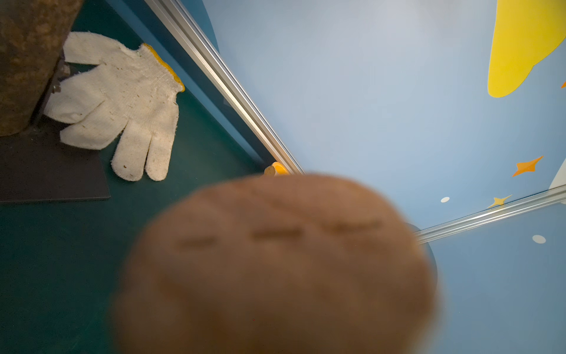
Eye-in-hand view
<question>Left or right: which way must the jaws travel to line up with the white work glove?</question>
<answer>Left</answer>
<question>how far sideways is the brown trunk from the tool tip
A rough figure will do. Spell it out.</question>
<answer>One hundred fourteen millimetres left</answer>
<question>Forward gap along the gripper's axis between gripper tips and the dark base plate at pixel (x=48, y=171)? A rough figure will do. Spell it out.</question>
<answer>Eighty-six millimetres</answer>
